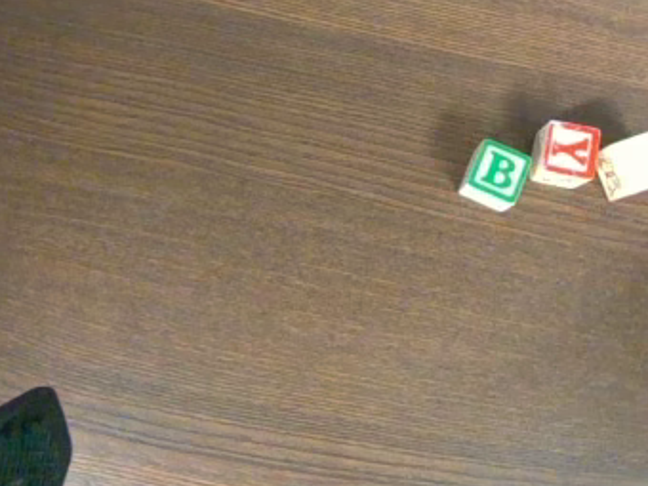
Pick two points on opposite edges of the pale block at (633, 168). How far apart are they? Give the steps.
Real span ≈ 3.0 cm
Edges: (624, 141), (642, 191)
Apparent span = √((642 − 624)² + (191 − 141)²) = 53 px
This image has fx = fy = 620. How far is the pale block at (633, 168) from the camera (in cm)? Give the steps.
Distance = focal length × real span ÷ apparent span = 620 × 3.0 ÷ 53 = 35.1 cm
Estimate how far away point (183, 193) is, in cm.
37.8
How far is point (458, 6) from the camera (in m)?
0.398
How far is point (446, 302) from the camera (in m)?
0.370
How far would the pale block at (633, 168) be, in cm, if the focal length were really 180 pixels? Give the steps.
Distance = focal length × real span ÷ apparent span = 180 × 3.0 ÷ 53 = 10.2 cm
